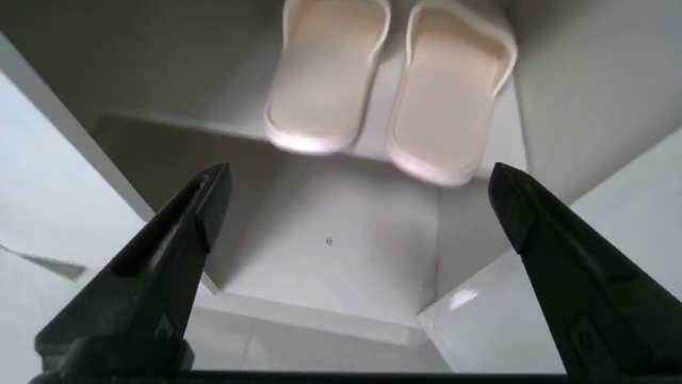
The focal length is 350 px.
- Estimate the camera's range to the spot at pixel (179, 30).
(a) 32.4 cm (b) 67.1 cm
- a
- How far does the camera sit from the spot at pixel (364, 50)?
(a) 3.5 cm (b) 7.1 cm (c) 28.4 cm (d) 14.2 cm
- c
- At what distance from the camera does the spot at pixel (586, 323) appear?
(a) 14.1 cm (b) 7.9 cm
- b
